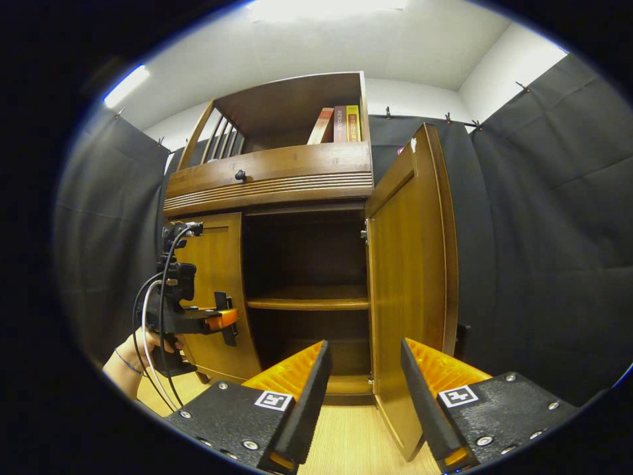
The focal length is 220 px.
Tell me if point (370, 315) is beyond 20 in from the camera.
no
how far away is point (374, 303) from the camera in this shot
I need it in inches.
15.1
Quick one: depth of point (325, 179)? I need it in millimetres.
441
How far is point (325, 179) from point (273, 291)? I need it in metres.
0.401
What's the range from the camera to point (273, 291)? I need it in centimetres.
62.0
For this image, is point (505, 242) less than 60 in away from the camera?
yes
